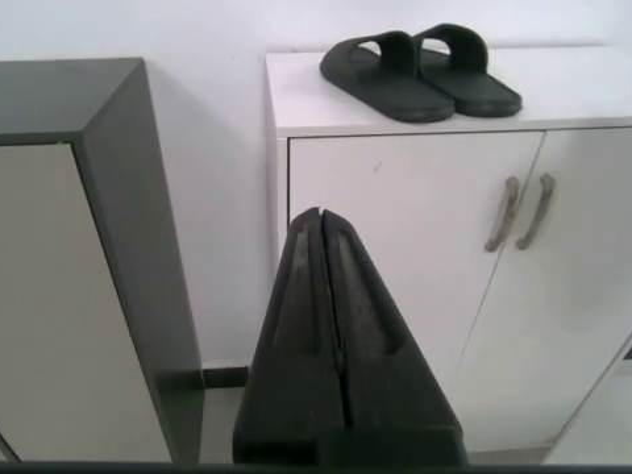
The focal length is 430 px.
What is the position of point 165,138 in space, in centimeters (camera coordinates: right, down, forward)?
(-21.1, -13.7, 59.0)

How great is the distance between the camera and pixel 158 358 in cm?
51.2

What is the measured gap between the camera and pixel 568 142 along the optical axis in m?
0.425

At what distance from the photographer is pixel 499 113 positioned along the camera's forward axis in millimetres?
408

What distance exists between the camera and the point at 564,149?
427 mm

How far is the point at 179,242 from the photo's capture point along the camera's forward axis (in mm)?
663

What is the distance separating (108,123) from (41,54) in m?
0.237

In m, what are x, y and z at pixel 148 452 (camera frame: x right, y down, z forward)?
(-0.225, 0.289, 0.557)

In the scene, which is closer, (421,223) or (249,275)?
(421,223)

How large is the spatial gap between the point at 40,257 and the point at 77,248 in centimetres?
3.5

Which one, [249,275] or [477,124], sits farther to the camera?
[249,275]

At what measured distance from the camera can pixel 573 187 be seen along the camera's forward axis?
0.453 m

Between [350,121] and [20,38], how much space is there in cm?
43.4

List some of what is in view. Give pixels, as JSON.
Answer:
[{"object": "black slippers", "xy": [419, 73]}]

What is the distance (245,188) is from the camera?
25.29 inches

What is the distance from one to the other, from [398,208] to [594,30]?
0.389 metres

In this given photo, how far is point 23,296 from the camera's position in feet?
1.256
